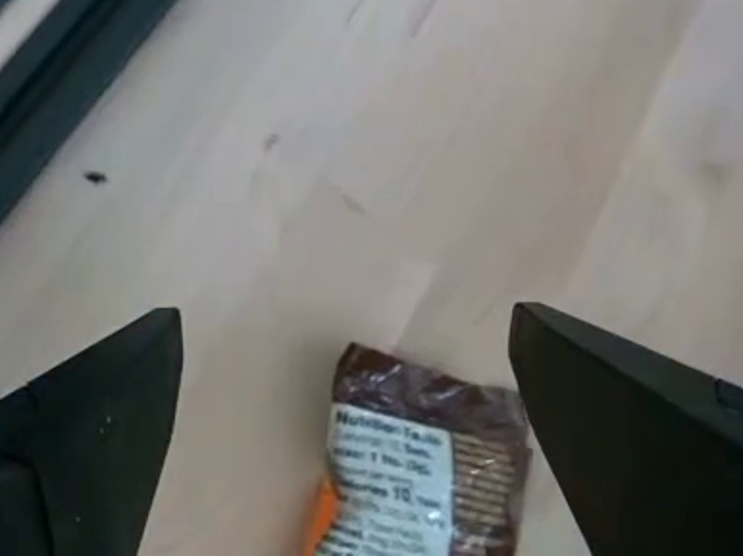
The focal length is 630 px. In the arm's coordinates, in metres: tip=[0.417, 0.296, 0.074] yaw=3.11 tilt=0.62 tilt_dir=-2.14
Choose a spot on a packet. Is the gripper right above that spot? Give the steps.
Packet: pixel (426, 447)
Going straight down, the gripper lands at: (240, 324)
Gap right in the picture ≈ 0.050 m
Gap up in the picture ≈ -0.033 m
Picture right, in the arm's axes = (cos(yaw), sin(yaw)) = (cos(3.11), sin(3.11)) = (-1.000, 0.032)
Picture up, in the arm's axes = (-sin(yaw), cos(yaw)) = (-0.032, -1.000)
Move = gap right × picture right + gap up × picture up = 0.050 × (-1.000, 0.032) + (-0.033) × (-0.032, -1.000) = (-0.049, 0.035) m
Target = tip + move = (0.417, 0.296) + (-0.049, 0.035) = (0.368, 0.331) m
Length of the move = √((-0.049)² + 0.035²) = 0.060 m
Lined up (within 0.02 m)? 0.060 ≥ 0.02, so no
